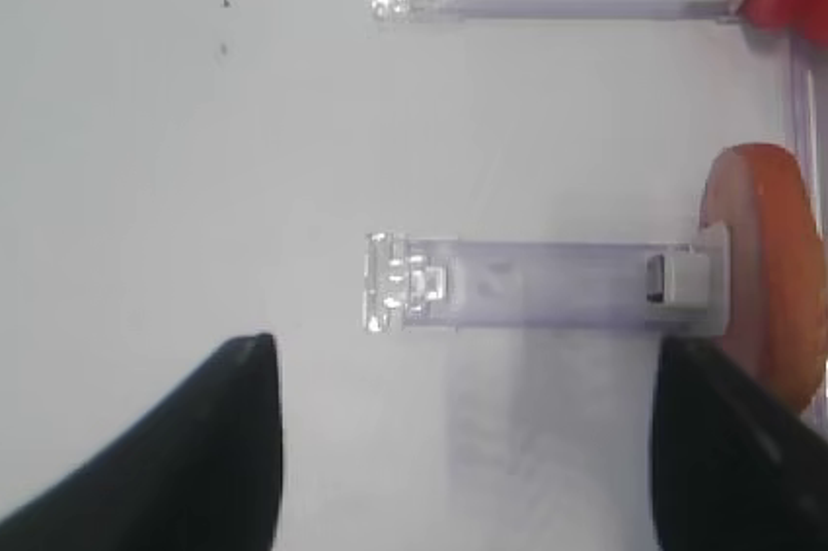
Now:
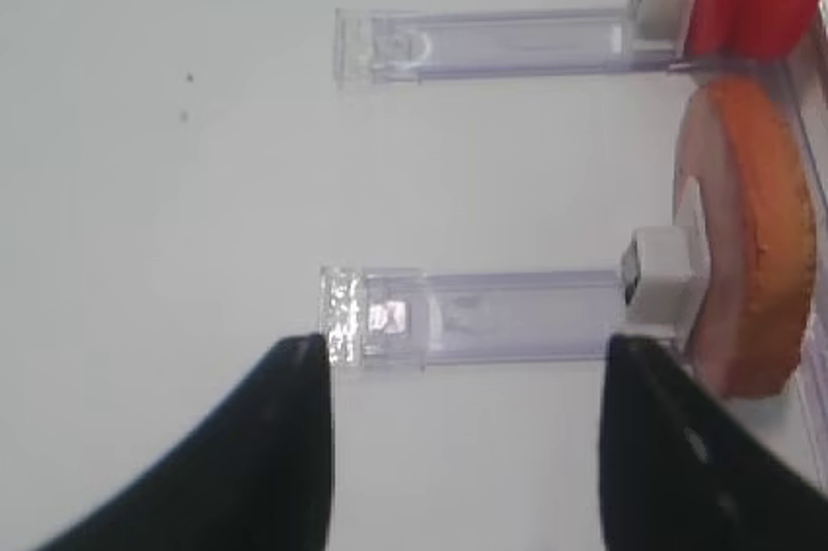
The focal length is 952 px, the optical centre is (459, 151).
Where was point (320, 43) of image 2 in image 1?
out of view
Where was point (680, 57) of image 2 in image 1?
[733, 13]
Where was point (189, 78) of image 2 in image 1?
[228, 4]
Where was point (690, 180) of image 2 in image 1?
[720, 224]
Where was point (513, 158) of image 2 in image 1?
[552, 118]
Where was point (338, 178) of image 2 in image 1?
[380, 131]
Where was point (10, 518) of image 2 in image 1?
hidden
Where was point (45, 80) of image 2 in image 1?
out of view
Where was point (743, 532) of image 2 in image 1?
on the gripper
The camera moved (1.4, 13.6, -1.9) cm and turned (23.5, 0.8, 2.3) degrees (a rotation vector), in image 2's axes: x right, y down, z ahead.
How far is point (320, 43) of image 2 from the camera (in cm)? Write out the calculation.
Match in image 1: out of view, so can't triangulate
Estimated depth ≈ 41.5 cm
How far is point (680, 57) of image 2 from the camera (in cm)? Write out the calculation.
Match in image 1: (733, 13)
Lens distortion: small
Corrected for the turn = (733, 13) rotated by (-23.5, -0.8, -2.3) degrees = (727, 399)
Disparity in y = 399 − 57 = 342 px
Pixels from centre = 399 − 151 = 248 px
Depth = (focal length × move down − pixels from centre × move ahead) ÷ disparity = (952 × 13.6 − 248 × (-1.9)) ÷ 342 = (12947.2 − (-471.2)) ÷ 342 = 13418.4 ÷ 342 = 39.2 cm
